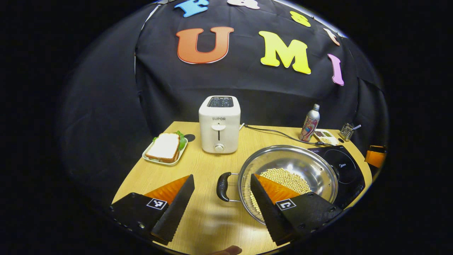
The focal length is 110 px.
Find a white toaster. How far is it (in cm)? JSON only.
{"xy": [219, 112], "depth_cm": 28.6}
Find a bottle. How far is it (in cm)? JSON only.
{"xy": [312, 119], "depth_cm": 36.2}
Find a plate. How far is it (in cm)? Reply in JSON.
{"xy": [147, 158], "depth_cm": 28.0}
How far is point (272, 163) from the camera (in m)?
0.288
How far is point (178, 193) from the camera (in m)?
0.091
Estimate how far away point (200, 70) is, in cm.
50.6
